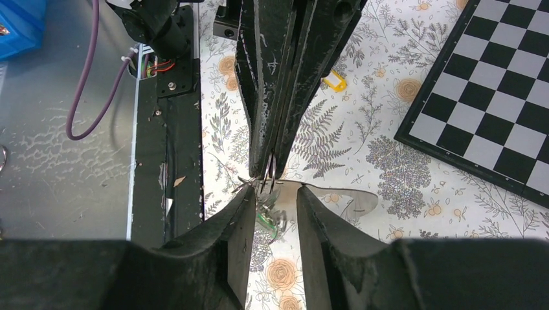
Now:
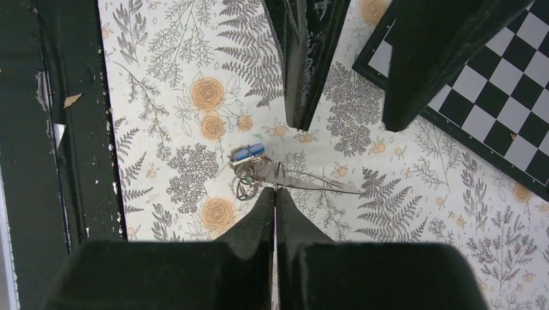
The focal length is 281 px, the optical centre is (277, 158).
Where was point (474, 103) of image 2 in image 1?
[535, 158]
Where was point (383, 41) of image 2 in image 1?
[421, 113]
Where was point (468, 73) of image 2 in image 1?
[521, 131]
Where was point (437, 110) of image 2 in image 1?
[492, 169]
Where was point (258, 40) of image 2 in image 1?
[312, 126]
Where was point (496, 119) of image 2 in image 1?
out of view
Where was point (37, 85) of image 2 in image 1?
[160, 172]
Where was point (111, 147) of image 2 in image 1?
[201, 215]
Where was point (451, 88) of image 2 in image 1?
[503, 147]
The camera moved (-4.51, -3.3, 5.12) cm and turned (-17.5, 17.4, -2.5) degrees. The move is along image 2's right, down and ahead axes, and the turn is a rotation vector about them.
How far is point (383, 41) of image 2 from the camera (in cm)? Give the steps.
Match in image 1: (421, 113)
Lens distortion: small
Corrected for the turn = (421, 113) rotated by (17.5, -17.4, 2.5) degrees = (336, 32)
Parallax in x = 336 − 383 = -47 px
Pixels from centre = 336 − 277 = 59 px
Depth = (focal length × move right − pixels from centre × move ahead) / parallax = (281 × (-4.51) − 59 × 5.12) / (-47) = (-1267.31 − 302.08) / (-47) = -1569.39 / (-47) = 33.4 cm
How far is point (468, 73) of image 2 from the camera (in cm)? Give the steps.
Match in image 1: (521, 131)
Lens distortion: small
Corrected for the turn = (521, 131) rotated by (17.5, -17.4, 2.5) degrees = (412, 60)
Parallax in x = 412 − 468 = -56 px
Pixels from centre = 412 − 277 = 135 px
Depth = (focal length × move right − pixels from centre × move ahead) / parallax = (281 × (-4.51) − 135 × 5.12) / (-56) = (-1267.31 − 691.2) / (-56) = -1958.51 / (-56) = 35.0 cm
